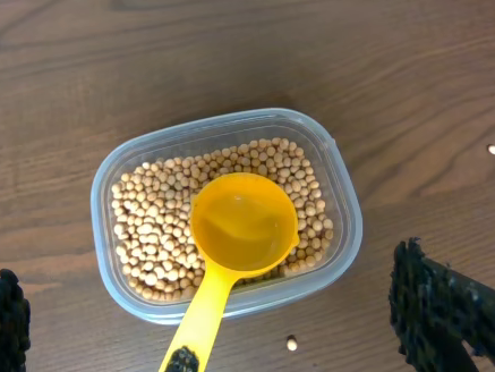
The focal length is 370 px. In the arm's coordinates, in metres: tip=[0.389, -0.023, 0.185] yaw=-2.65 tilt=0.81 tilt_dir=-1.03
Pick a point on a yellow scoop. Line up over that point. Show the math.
Yellow scoop: pixel (244, 223)
Where the gripper would land: (205, 308)
Gap right in the image ~ 0.025 m
Gap up in the image ~ 0.050 m
Image right, in the arm's axes = (cos(yaw), sin(yaw)) = (cos(-2.65), sin(-2.65)) = (-0.882, -0.472)
Image up, in the arm's axes = (-sin(yaw), cos(yaw)) = (0.472, -0.882)
Move = gap right * image right + gap up * image up = 0.025 * (-0.882, -0.472) + 0.050 * (0.472, -0.882) = (0.002, -0.056) m
Goal = tip + move = (0.389, -0.023) + (0.002, -0.056) = (0.391, -0.079) m
Length of the move = sqrt(0.002**2 + (-0.056)**2) = 0.056 m
Lined up already (within 0.02 m)? 0.056 >= 0.02, so no
